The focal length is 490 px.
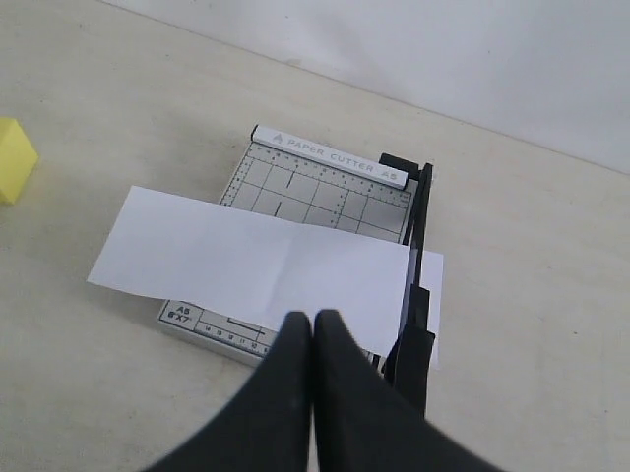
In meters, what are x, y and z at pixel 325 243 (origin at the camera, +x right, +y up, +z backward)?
(0.014, -0.032, -0.451)

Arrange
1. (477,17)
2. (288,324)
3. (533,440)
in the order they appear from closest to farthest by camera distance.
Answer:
1. (288,324)
2. (533,440)
3. (477,17)

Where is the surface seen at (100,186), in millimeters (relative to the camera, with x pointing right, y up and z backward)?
(-214, 23, -500)

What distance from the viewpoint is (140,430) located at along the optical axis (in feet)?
1.281

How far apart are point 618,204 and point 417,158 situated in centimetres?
23.0

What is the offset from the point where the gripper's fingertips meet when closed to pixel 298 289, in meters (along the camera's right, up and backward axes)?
(-0.010, -0.037, -0.305)

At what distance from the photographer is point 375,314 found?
0.421 m

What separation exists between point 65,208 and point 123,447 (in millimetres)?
232

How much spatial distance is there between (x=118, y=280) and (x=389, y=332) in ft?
0.767

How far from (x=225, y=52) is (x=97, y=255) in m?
0.304

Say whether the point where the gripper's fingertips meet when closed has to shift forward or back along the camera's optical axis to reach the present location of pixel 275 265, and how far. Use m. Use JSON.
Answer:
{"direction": "forward", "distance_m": 0.315}

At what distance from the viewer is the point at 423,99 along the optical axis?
0.591 meters

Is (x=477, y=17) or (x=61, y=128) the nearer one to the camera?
(x=477, y=17)

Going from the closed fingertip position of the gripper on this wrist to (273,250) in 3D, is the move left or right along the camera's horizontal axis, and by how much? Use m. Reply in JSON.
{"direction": "left", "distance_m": 0.034}

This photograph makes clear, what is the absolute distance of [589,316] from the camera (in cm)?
48.0

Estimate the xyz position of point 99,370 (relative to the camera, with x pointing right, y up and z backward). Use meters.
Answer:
(-0.176, -0.135, -0.410)

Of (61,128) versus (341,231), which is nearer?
(341,231)

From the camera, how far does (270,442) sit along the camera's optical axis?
0.217ft

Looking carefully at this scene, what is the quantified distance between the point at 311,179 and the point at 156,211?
152 millimetres

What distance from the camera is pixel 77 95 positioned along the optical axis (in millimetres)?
559

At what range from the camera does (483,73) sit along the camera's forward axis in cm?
53.3

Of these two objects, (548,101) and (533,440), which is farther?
(548,101)

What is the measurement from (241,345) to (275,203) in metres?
0.139

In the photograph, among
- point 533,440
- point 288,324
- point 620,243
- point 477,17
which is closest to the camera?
point 288,324

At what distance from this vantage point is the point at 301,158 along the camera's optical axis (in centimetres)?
49.9

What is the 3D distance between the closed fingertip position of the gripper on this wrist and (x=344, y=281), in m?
0.316

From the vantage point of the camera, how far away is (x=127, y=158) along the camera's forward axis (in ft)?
1.711
